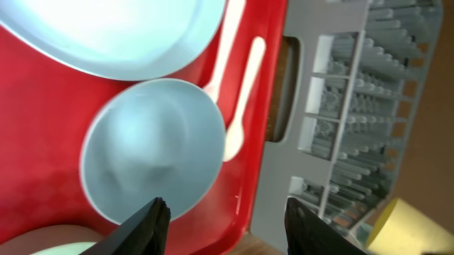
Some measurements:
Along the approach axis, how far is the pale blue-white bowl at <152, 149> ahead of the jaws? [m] 0.117
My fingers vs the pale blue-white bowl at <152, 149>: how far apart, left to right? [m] 0.071 left
